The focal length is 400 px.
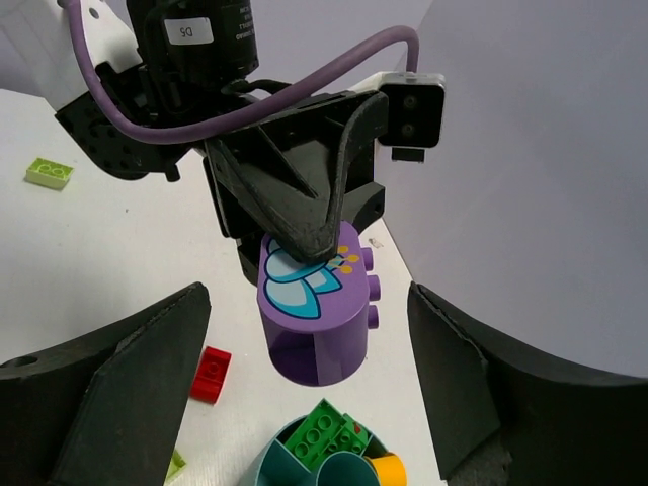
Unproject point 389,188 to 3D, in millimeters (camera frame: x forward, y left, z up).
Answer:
(855, -140, 130)

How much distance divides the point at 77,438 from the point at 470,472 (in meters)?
0.080

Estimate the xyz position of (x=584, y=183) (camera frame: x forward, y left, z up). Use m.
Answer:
(0.504, -0.335, 0.084)

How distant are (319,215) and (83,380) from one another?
104mm

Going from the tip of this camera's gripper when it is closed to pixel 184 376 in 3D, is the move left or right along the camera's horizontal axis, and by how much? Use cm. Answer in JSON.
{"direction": "left", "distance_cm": 3.8}

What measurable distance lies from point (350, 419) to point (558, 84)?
521 millimetres

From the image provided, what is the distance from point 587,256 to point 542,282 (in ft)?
0.225

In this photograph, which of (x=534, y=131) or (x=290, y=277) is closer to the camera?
(x=290, y=277)

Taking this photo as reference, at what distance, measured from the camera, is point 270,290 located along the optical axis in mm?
139

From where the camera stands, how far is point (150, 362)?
0.326 ft

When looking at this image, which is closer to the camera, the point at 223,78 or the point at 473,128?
the point at 223,78

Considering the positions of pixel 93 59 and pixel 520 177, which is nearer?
pixel 93 59

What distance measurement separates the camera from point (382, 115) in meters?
0.225

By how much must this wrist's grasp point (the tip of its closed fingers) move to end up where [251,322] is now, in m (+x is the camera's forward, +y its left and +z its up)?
(0.388, 0.092, -0.083)

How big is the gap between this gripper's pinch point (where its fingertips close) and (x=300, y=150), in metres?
0.080

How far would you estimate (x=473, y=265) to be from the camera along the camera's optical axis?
0.645 metres

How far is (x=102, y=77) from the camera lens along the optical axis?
0.812 ft

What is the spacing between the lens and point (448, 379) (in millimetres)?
101

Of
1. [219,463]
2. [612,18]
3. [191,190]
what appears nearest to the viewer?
[219,463]

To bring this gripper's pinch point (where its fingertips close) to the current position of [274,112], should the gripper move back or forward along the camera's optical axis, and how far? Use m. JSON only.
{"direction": "forward", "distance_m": 0.030}

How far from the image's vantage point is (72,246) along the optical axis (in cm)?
50.0

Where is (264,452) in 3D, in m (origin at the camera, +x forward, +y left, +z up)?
(0.346, 0.052, -0.178)

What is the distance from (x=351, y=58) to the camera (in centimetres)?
17.7

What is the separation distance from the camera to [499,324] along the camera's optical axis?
59.6 cm

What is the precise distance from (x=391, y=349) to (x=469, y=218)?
0.833ft

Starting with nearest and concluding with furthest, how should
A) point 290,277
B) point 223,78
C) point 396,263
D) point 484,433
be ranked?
point 484,433
point 290,277
point 223,78
point 396,263

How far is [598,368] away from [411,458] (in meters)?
0.252
